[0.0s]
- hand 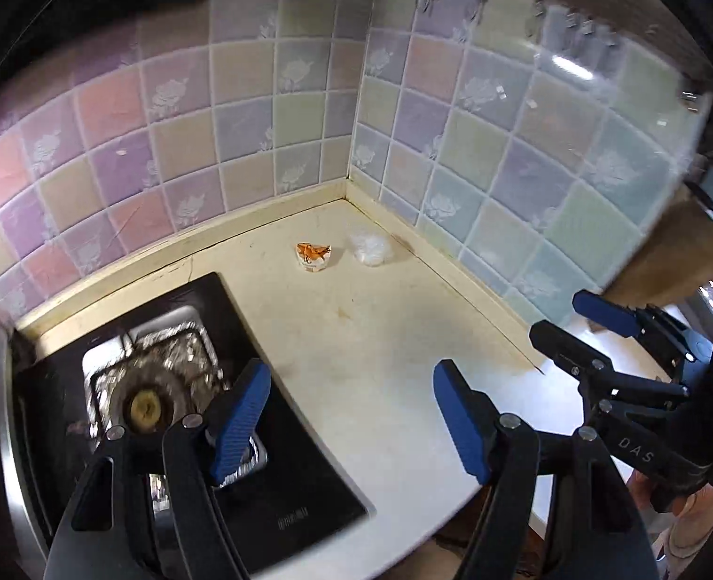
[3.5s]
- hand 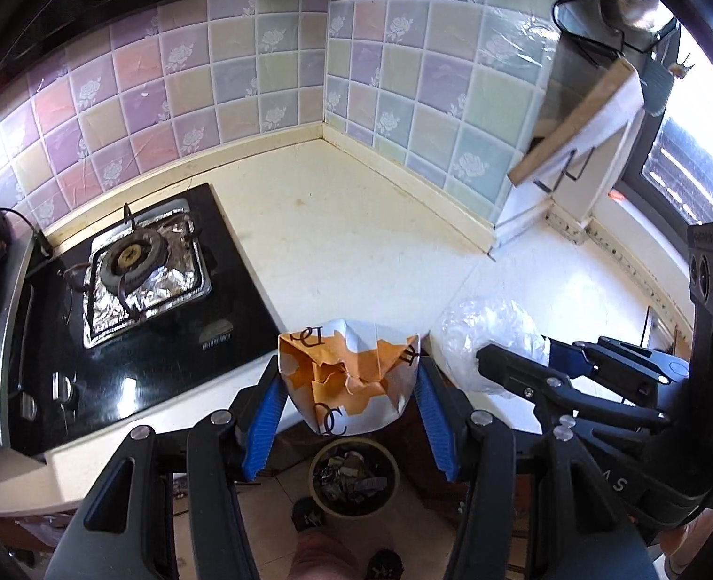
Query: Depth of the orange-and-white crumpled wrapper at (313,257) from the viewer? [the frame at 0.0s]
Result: 47.6 centimeters
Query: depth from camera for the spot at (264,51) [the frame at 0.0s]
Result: 31.4 centimeters
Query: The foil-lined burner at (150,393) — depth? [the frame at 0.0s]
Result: 27.7 centimeters
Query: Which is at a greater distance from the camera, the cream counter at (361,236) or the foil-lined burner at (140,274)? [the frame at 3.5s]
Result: the cream counter
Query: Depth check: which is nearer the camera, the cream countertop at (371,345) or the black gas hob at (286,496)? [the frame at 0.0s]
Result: the black gas hob
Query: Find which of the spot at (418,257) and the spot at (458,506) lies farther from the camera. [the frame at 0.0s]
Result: the spot at (418,257)
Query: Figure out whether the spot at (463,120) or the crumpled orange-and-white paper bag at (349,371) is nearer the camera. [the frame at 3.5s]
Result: the crumpled orange-and-white paper bag at (349,371)
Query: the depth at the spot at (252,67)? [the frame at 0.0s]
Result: 32.3 centimeters
